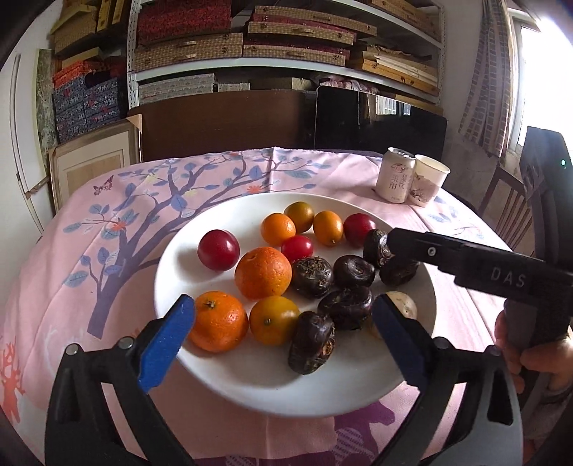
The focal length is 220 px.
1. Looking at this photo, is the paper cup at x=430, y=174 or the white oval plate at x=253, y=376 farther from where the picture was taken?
The paper cup.
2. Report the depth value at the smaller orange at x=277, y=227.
Approx. 22.5 centimetres.
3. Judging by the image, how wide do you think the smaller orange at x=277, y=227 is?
Approx. 3.5 centimetres.
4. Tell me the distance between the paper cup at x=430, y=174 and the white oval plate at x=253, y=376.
Approx. 38.7 centimetres.
